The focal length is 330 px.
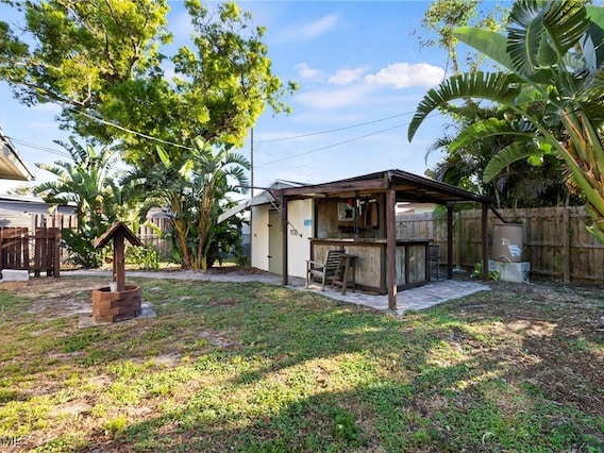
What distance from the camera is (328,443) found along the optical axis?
2.18 m

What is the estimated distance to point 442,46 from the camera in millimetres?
12939

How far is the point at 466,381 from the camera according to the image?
3.08 meters

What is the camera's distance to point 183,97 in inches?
495

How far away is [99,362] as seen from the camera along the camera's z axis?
11.1 ft

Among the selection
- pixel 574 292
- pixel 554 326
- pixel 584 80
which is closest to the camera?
pixel 584 80

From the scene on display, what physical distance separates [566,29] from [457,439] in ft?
11.2

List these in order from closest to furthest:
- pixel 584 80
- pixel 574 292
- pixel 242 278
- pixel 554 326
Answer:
pixel 584 80
pixel 554 326
pixel 574 292
pixel 242 278

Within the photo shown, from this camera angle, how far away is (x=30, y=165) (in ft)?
26.5

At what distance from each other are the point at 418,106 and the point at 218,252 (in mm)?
8638

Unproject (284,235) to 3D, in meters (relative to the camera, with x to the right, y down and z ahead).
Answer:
(-0.43, 0.22, 7.83)

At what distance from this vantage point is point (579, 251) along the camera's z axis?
7.86 m

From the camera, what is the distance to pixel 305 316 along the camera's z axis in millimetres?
5150

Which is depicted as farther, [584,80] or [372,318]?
[372,318]

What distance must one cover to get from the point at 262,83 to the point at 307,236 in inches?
332

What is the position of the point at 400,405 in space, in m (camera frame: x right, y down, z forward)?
(0.80, 1.46, 2.66)

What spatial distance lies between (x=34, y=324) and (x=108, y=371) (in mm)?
2409

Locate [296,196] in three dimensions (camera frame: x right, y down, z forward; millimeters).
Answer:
(-157, -773, 8319)

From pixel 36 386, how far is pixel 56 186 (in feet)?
32.1

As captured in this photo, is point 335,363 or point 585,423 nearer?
point 585,423

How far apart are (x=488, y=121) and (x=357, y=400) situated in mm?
4270

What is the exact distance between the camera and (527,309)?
5.46 meters

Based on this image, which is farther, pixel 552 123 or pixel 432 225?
pixel 432 225
